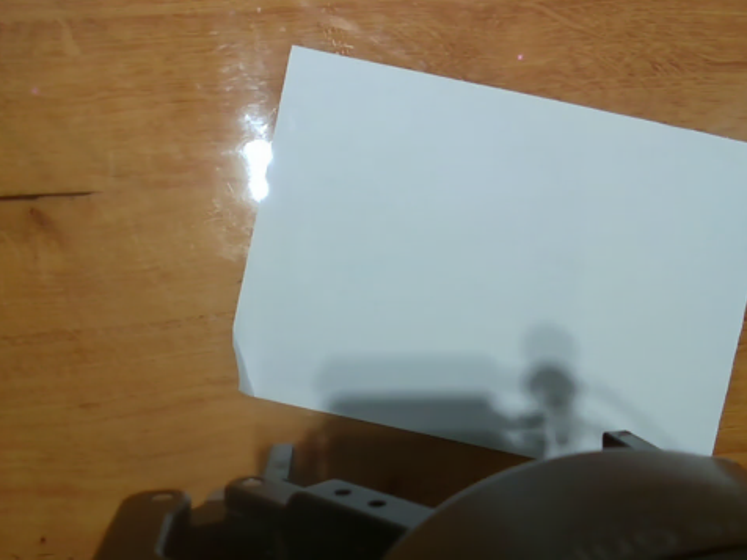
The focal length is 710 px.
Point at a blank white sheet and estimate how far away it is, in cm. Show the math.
Location: (507, 236)
Edges: (257, 217), (741, 320)
Size in pixels = sqrt((741 - 257)**2 + (320 - 217)**2) = 495 px
True size ~ 29.5 cm
Distance = focal length * true size / size in pixels = 710 * 29.5 / 495 = 42.3 cm
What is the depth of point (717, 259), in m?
0.424
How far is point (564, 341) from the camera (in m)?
0.426
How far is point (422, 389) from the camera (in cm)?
42.8
